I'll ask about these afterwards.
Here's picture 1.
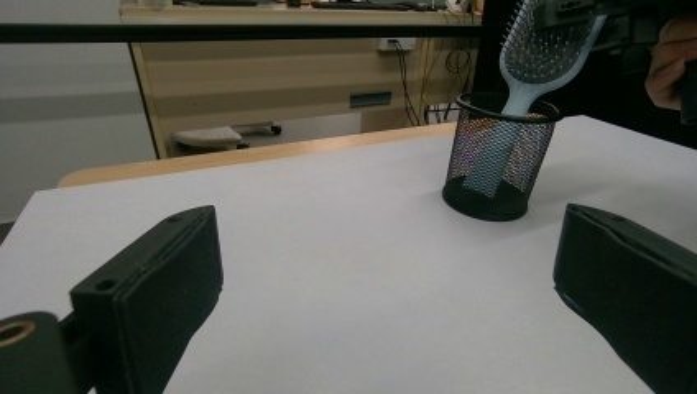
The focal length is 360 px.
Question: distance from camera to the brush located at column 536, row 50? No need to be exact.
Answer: around 310 millimetres

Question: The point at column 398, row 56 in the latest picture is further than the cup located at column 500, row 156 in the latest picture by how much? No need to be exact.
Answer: around 1257 millimetres

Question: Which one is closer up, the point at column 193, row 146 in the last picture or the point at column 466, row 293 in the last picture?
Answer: the point at column 466, row 293 in the last picture

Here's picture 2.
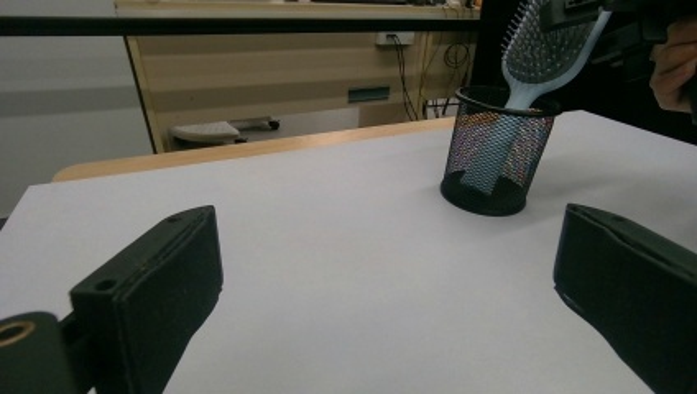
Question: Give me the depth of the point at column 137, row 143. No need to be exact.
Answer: around 1270 millimetres

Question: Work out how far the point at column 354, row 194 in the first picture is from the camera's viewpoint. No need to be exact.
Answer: around 363 millimetres

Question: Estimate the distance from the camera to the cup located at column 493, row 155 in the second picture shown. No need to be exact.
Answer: around 304 millimetres

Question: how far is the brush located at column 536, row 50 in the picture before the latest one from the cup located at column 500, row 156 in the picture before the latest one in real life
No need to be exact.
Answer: around 101 millimetres

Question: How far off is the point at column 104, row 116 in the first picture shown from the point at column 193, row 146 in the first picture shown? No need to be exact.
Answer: around 702 millimetres

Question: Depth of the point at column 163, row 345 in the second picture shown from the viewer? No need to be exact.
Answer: around 68 millimetres

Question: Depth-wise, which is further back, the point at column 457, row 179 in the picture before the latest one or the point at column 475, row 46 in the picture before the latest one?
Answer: the point at column 475, row 46 in the picture before the latest one

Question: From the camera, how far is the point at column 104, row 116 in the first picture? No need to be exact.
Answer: around 1182 millimetres

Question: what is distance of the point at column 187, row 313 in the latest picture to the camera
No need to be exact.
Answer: around 77 millimetres

